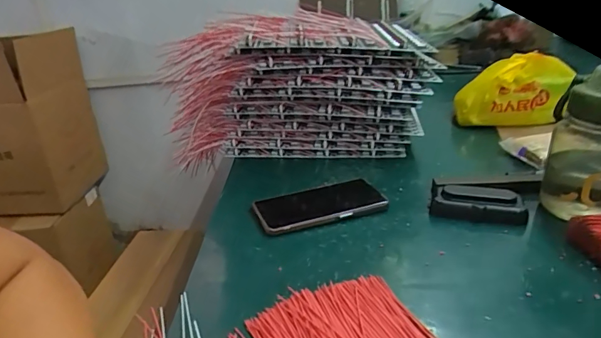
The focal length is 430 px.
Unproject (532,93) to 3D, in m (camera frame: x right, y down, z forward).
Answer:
(0.373, -0.121, 0.704)

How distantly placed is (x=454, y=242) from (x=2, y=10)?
1.659 meters

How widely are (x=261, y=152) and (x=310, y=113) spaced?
0.109 metres

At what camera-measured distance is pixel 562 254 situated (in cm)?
44.3

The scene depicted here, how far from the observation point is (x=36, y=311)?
10.50 inches

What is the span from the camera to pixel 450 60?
1082mm

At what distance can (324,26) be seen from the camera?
674 mm

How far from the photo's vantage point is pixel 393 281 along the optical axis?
0.421m

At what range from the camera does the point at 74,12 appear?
1.406 metres

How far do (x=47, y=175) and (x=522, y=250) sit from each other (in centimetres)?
128.5

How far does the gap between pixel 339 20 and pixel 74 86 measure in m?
1.023

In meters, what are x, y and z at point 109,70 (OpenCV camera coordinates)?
(-0.629, -0.324, 1.406)

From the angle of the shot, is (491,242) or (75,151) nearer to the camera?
(491,242)

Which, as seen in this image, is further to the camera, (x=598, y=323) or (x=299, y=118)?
(x=299, y=118)

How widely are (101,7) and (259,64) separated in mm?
972

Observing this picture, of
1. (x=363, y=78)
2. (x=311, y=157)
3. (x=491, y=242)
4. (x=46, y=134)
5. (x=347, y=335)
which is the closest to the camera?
(x=347, y=335)

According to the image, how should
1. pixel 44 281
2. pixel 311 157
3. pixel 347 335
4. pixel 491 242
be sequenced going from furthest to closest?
pixel 311 157
pixel 491 242
pixel 347 335
pixel 44 281

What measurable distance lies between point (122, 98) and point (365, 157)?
1.037 metres

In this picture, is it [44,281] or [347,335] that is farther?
[347,335]

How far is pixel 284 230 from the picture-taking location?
1.635ft

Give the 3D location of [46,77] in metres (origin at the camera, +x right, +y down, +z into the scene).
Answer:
(-0.749, -0.269, 1.255)

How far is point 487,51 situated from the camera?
1037 mm

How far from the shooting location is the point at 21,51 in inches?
46.04
